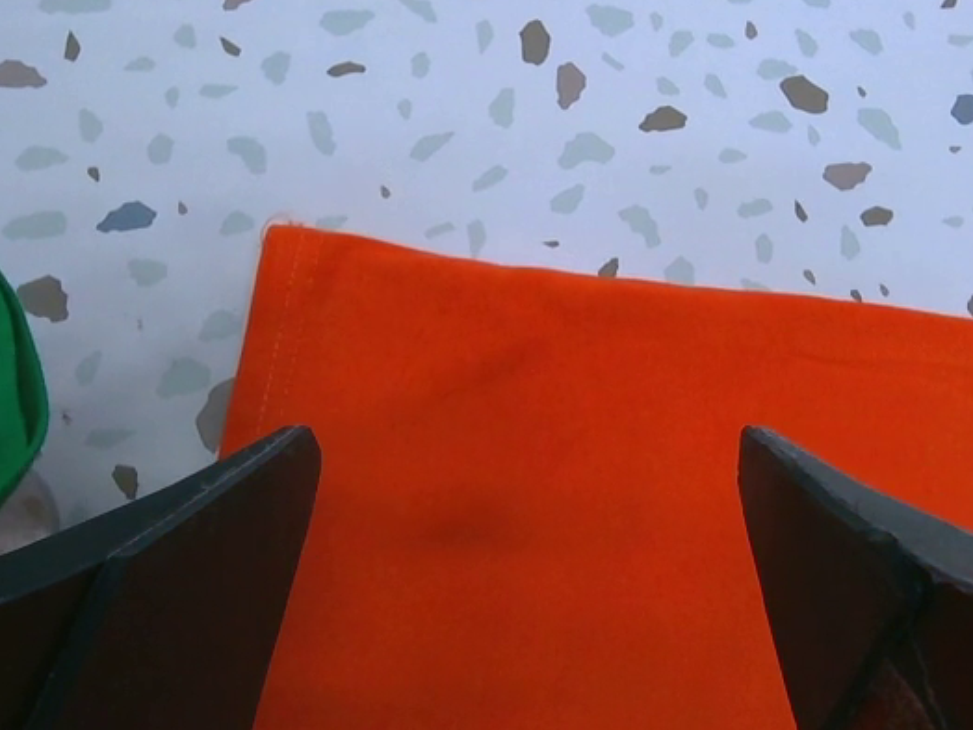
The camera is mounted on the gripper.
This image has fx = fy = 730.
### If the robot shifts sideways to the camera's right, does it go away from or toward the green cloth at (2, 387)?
away from

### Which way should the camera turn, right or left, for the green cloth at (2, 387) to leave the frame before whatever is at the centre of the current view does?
right

